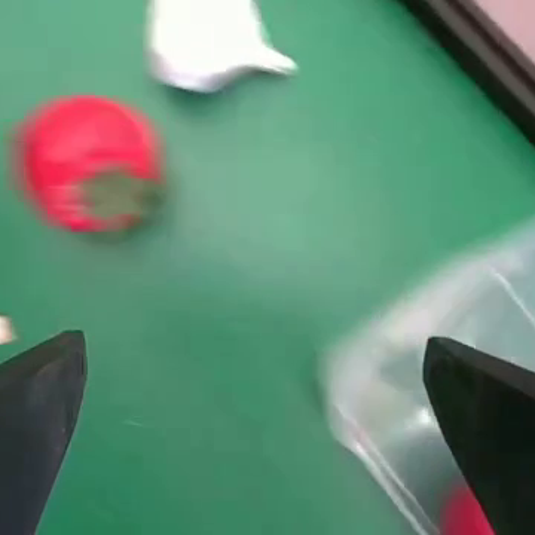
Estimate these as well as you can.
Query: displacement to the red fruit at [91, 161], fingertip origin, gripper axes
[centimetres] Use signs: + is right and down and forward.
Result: (-6.6, -2.6, 12.2)
